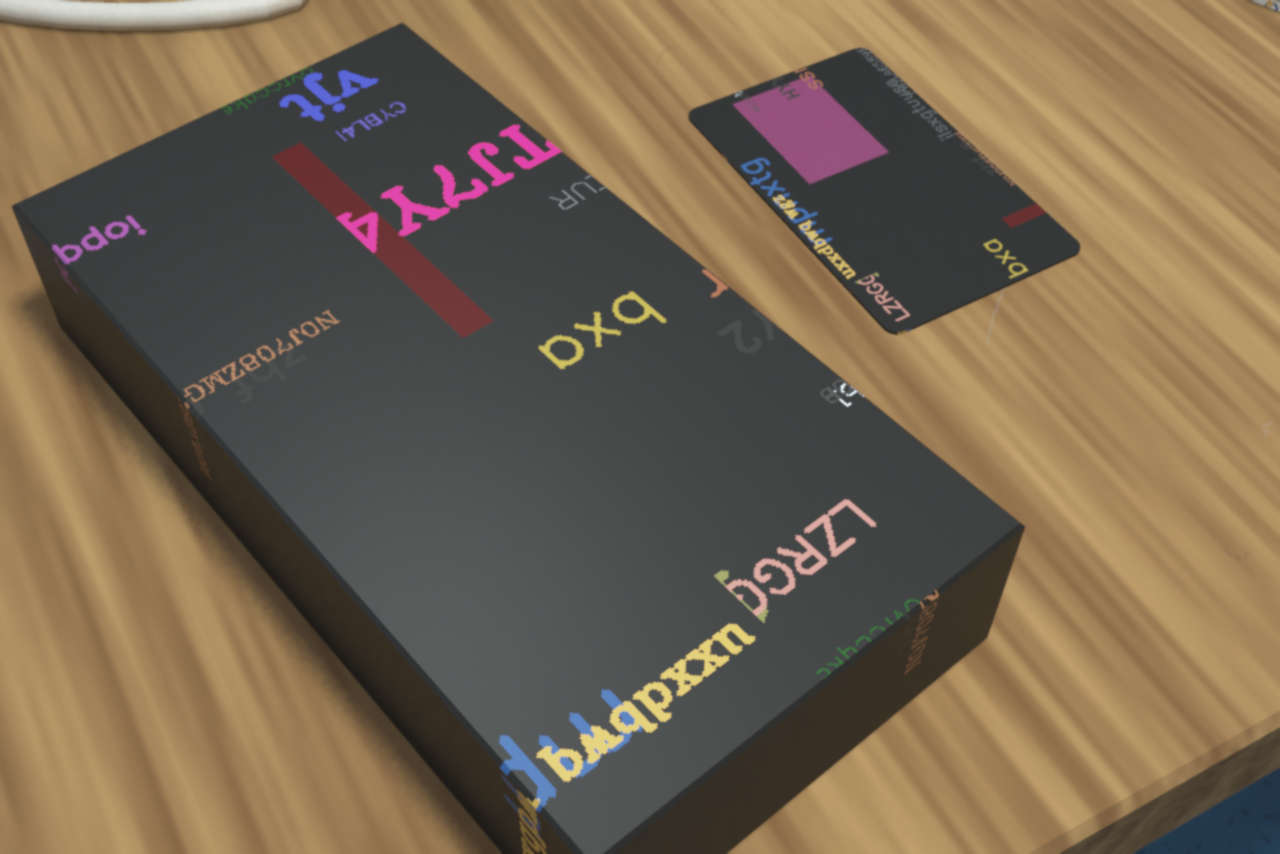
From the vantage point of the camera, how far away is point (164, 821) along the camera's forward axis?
26.1 centimetres

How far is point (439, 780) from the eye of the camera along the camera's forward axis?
0.267m

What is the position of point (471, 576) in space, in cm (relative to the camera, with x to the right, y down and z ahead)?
(-2.7, 2.4, 25.0)

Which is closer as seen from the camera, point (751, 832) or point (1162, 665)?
point (751, 832)

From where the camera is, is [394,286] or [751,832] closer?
[751,832]

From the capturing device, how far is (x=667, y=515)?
0.258 m

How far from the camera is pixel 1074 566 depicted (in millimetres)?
296

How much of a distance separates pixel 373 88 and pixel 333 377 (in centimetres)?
8.1

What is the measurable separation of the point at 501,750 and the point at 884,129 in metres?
0.205

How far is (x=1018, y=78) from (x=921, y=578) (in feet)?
0.611

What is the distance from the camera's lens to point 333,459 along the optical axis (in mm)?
265

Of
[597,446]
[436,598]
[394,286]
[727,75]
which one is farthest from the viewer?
[727,75]

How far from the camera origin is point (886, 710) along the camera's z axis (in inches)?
10.62

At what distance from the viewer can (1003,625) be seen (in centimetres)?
28.8

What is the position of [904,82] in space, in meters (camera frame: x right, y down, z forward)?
(0.066, -0.086, 0.388)

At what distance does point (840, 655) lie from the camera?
241 millimetres

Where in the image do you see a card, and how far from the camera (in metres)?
[883, 189], 0.362 metres

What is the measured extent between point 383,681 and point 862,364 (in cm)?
12.6
